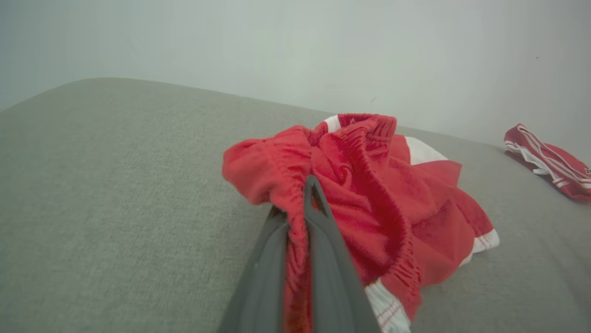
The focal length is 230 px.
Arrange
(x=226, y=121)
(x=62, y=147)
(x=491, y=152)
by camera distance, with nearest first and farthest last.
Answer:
1. (x=62, y=147)
2. (x=226, y=121)
3. (x=491, y=152)

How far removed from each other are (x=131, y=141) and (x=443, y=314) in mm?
329

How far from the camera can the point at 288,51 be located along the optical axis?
51.4 cm

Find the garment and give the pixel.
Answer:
(369,184)

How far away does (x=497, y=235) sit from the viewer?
231 mm

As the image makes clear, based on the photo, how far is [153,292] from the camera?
13.4 cm

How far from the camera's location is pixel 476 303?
0.172m

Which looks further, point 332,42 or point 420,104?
point 420,104

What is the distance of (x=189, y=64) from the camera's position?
518 mm

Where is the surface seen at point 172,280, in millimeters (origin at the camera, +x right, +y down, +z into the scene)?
(-81, 68, 141)

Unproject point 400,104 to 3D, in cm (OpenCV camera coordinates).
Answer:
(28.5, -19.9, 59.7)

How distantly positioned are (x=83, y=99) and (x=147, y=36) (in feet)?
0.923

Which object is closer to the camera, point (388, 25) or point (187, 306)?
point (187, 306)

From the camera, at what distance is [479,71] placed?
0.552 m

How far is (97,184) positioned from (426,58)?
2.218 feet

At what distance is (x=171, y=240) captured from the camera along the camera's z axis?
160mm

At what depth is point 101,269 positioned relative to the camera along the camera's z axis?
136mm

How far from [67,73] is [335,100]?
67.4 centimetres
